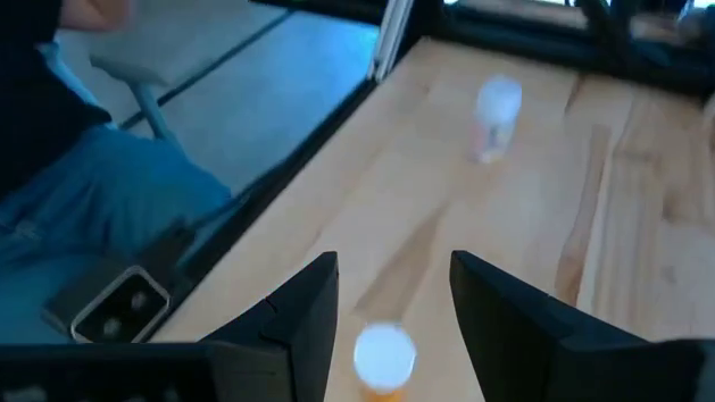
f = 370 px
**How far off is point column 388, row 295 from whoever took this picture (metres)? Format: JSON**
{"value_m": 0.240}

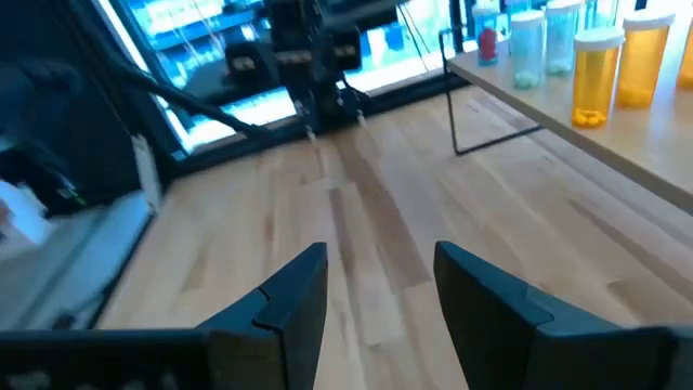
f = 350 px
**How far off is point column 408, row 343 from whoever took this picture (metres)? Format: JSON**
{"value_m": 0.310}

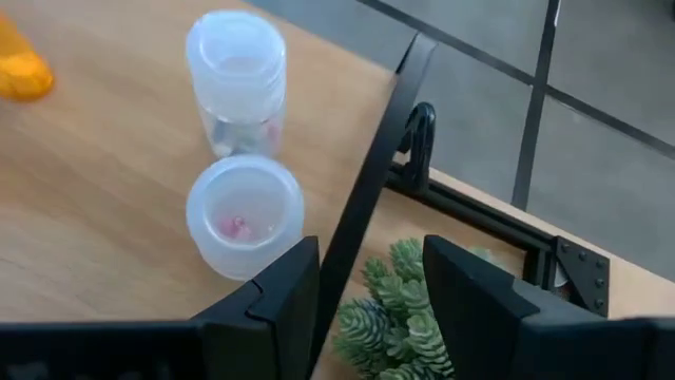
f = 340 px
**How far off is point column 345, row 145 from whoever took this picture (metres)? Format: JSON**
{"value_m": 0.177}

